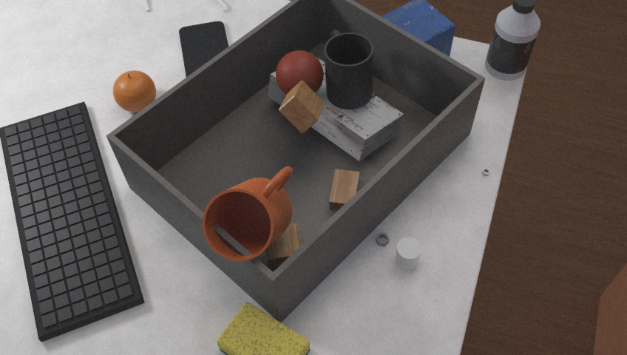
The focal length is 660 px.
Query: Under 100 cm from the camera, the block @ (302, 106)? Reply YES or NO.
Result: YES
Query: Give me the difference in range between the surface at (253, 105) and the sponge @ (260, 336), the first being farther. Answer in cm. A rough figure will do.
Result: about 24 cm
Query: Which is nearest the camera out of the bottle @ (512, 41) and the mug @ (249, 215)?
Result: the mug
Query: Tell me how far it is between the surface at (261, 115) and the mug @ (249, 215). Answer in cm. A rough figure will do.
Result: about 23 cm
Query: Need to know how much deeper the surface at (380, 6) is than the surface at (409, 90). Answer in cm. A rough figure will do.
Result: about 120 cm
